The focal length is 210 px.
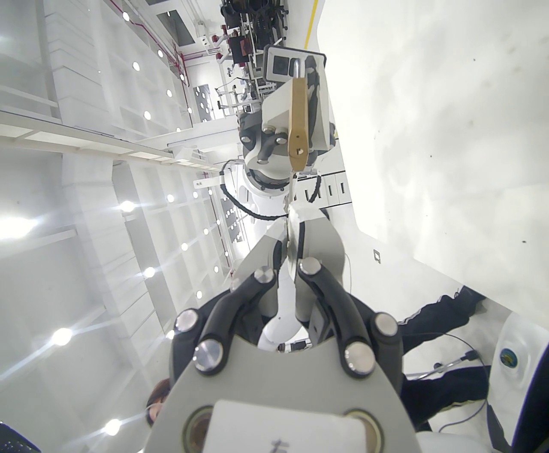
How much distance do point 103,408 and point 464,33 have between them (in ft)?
16.878

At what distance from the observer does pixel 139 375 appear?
3850mm

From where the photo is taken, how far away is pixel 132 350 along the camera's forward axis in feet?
12.321

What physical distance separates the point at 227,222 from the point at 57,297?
5.318 meters

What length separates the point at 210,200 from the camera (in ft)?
24.815

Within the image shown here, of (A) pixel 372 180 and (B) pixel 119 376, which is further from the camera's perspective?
(B) pixel 119 376

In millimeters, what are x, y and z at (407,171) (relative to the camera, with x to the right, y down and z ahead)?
(217, -78, 347)

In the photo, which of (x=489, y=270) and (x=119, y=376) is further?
(x=119, y=376)

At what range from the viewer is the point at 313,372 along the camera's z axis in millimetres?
62

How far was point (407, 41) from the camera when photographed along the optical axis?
0.267 m

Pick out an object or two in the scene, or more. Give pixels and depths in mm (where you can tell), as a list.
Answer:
- keyhole [300,151]: 152 mm
- key [291,193]

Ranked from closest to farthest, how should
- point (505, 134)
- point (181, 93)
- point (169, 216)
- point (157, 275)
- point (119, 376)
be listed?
point (505, 134), point (119, 376), point (157, 275), point (169, 216), point (181, 93)

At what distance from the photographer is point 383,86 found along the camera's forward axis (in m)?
0.349

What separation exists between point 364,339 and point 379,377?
11 mm

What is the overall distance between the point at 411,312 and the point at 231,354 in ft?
6.668

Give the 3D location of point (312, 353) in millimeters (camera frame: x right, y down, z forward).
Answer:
(11, 45, 67)

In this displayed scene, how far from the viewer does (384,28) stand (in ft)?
0.998

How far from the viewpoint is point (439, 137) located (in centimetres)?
26.1
